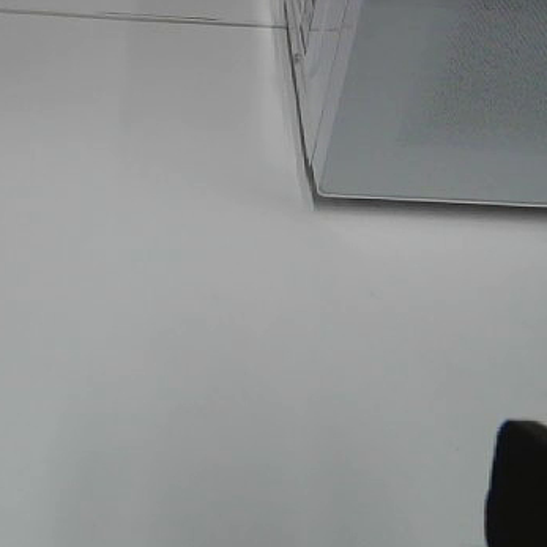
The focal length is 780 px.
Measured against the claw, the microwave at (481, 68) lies right.
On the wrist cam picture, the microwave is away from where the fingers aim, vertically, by 1.0 inches up.
